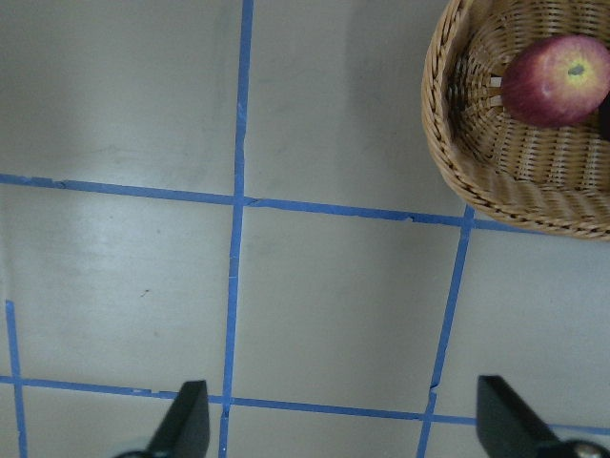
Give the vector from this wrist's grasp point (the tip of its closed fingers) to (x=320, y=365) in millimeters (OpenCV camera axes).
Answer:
(4, 97, 341)

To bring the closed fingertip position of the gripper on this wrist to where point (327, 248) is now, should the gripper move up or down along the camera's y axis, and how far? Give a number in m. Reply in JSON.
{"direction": "up", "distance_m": 0.037}

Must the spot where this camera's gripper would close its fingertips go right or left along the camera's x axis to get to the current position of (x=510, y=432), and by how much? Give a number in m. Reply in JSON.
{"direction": "right", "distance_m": 0.044}

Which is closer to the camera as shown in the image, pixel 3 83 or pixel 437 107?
pixel 437 107

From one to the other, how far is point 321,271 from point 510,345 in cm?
22.8

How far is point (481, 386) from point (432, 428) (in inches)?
17.08

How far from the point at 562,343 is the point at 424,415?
0.573 ft

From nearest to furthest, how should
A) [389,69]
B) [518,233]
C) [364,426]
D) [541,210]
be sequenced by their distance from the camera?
[541,210], [389,69], [518,233], [364,426]

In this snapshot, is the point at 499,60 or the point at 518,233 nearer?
the point at 499,60

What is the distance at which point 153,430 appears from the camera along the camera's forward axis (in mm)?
527

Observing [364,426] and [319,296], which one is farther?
[364,426]

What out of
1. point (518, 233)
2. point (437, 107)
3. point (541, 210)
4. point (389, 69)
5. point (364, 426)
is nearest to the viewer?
point (437, 107)

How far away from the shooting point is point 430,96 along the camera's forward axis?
1.167 feet

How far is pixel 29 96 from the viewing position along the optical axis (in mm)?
427

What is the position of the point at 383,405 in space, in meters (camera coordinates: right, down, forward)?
(0.089, 0.204, 0.514)

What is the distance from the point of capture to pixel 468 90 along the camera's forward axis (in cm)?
41.2

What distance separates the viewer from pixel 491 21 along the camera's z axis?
0.399 m

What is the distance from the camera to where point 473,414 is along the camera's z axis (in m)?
0.516

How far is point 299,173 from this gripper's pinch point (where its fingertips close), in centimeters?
30.5

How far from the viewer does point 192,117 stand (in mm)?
430

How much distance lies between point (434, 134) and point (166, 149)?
0.254m

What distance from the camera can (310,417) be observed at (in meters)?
0.519

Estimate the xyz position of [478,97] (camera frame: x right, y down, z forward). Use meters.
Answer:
(0.161, -0.123, 0.414)

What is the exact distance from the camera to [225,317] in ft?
1.595

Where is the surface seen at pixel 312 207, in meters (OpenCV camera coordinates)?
(0.005, -0.022, 0.452)

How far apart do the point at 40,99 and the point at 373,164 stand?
0.329 m

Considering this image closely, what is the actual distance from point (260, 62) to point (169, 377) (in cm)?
35.7
